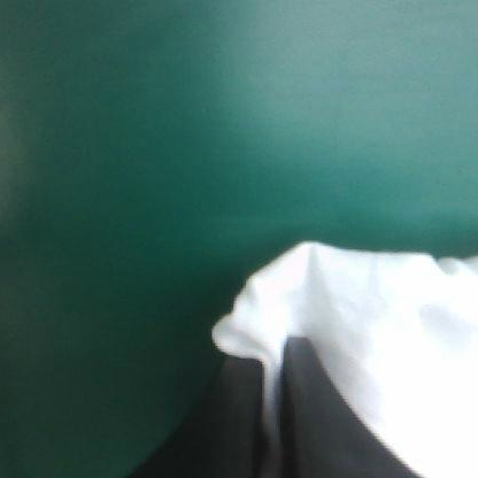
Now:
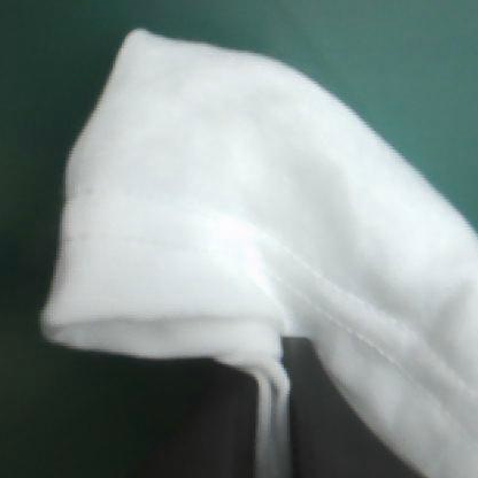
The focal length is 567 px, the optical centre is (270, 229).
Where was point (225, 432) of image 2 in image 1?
on the gripper
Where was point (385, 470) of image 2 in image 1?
on the gripper
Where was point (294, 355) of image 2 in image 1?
on the gripper
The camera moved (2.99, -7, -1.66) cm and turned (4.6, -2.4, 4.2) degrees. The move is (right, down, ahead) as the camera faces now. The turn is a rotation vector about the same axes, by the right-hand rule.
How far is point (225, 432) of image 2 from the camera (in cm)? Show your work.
Same point in image 1: it moves with the camera, so can't triangulate
Depth by eye ≈ 8.1 cm
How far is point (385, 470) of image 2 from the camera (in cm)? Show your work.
Same point in image 1: it moves with the camera, so can't triangulate
Depth by eye ≈ 7.1 cm
